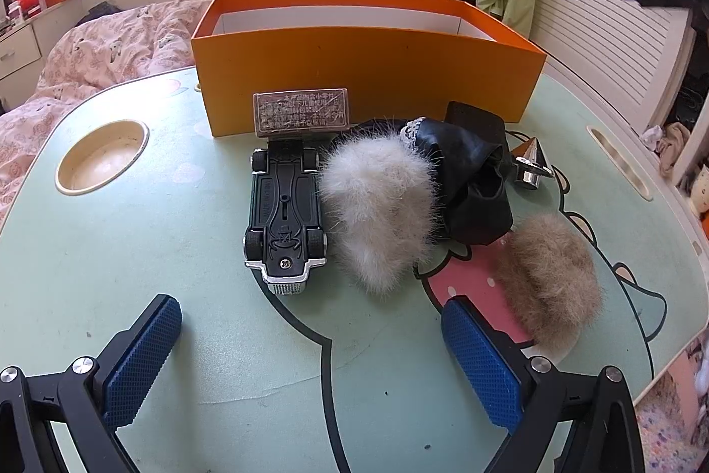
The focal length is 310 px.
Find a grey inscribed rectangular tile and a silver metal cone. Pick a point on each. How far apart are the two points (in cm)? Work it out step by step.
Grey inscribed rectangular tile: at (303, 113), depth ≈ 12.4 cm
Silver metal cone: at (532, 165), depth ≈ 14.0 cm
Gap across the image ≈ 12.8 cm
Depth gap = 14.0 - 12.4 = 1.6 cm
Straight-line distance = √(gap across the image² + depth gap²) = √(12.8² + 1.6²) = 12.9 cm
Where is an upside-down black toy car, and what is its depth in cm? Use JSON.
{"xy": [285, 215], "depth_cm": 11.5}
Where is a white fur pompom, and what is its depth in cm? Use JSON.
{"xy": [380, 215], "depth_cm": 9.7}
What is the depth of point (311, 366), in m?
0.100
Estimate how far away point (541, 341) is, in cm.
9.3
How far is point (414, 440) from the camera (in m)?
0.080
